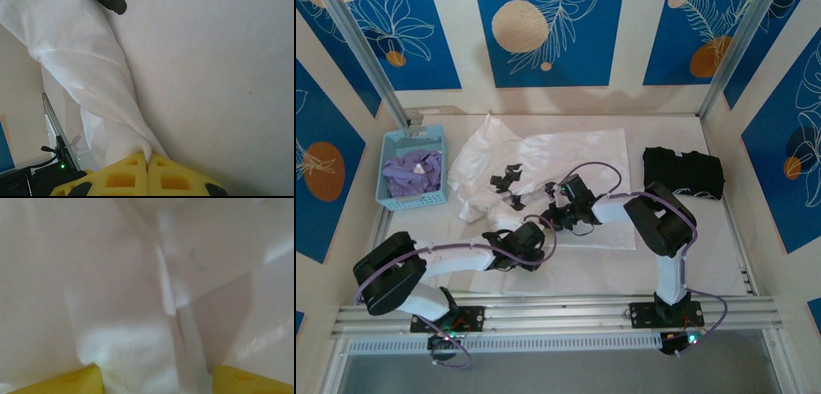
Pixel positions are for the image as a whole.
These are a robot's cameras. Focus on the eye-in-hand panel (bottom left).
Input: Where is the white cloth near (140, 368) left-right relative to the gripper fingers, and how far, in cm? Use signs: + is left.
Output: 0.6
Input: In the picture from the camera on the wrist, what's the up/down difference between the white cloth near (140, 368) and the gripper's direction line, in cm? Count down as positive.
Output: -0.8
